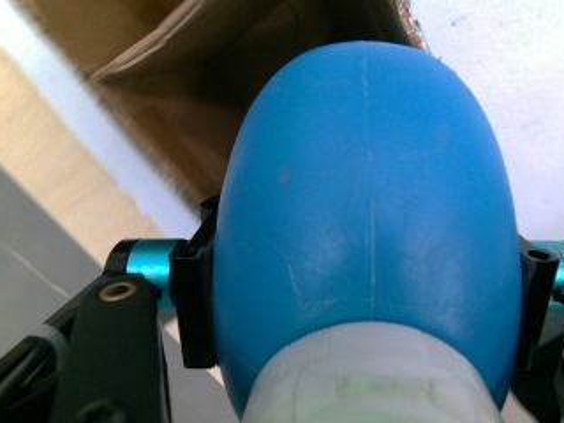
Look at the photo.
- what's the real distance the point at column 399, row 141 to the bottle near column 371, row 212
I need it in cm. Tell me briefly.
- 1.6 cm or so.
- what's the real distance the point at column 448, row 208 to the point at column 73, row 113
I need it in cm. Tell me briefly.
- 31.3 cm or so.
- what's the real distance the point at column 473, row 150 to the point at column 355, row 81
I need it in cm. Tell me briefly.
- 2.9 cm or so.
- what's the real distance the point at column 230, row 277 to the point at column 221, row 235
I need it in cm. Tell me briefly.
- 0.9 cm or so.
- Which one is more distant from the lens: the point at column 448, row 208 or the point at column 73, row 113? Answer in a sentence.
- The point at column 73, row 113 is farther.
